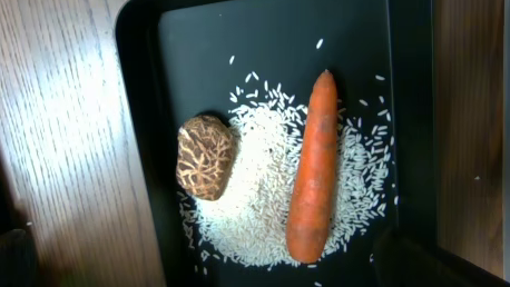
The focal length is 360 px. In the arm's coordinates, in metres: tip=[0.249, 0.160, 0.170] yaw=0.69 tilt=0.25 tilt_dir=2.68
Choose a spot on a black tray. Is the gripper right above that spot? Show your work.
Black tray: at (352, 0)
Going straight down, the gripper lands at: (229, 113)
Offset right in the picture ≈ 0.079 m
Offset up in the picture ≈ 0.080 m
Picture right, in the arm's axes = (cos(yaw), sin(yaw)) = (cos(0.69), sin(0.69)) = (0.771, 0.637)
Picture up, in the arm's axes = (-sin(yaw), cos(yaw)) = (-0.637, 0.771)
Move = offset right · picture right + offset up · picture up = 0.079 · (0.771, 0.637) + 0.080 · (-0.637, 0.771) = (0.010, 0.112) m
Goal = tip + move = (0.249, 0.160) + (0.010, 0.112) = (0.259, 0.272) m
Length of the move = √(0.010² + 0.112²) = 0.112 m
Lined up (within 0.02 m)? 0.112 ≥ 0.02, so no
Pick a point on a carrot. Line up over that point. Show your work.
Carrot: at (310, 206)
Going straight down, the gripper lands at: (229, 113)
Offset right in the picture ≈ 0.058 m
Offset up in the picture ≈ -0.058 m
Picture right, in the arm's axes = (cos(yaw), sin(yaw)) = (cos(0.69), sin(0.69)) = (0.771, 0.637)
Picture up, in the arm's axes = (-sin(yaw), cos(yaw)) = (-0.637, 0.771)
Move = offset right · picture right + offset up · picture up = 0.058 · (0.771, 0.637) + (-0.058) · (-0.637, 0.771) = (0.082, -0.008) m
Goal = tip + move = (0.249, 0.160) + (0.082, -0.008) = (0.331, 0.152) m
Length of the move = √(0.082² + (-0.008)²) = 0.082 m
Lined up before moving (within 0.02 m)? 0.082 ≥ 0.02, so no
